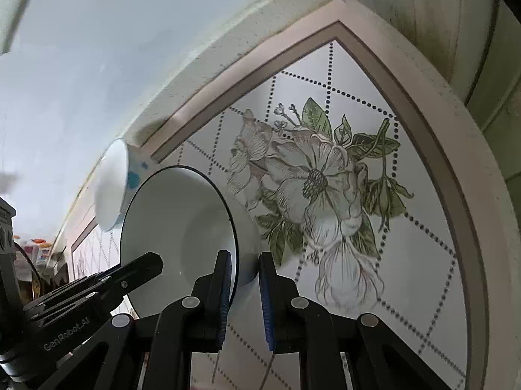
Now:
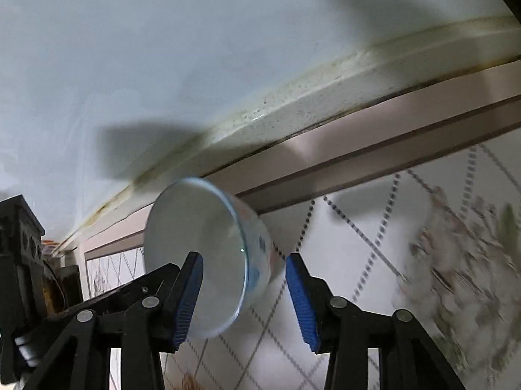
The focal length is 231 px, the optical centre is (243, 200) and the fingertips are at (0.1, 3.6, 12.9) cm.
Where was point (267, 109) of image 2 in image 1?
[152, 97]
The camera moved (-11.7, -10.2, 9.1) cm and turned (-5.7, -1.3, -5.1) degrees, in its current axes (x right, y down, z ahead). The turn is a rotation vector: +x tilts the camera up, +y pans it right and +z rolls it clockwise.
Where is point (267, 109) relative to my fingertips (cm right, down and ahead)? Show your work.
In image 1: (152, 97)
Lens distortion: too large to triangulate
Depth by eye ≈ 16.0 cm
Right of the camera ≈ 1.7 cm
Down from the camera ≈ -6.6 cm
Offset = (right, down, depth) - fingertips = (1.7, -6.6, 16.0) - (0.1, 3.6, 12.9) = (1.6, -10.2, 3.1) cm
If I closed now, would that point be between the fingertips? no
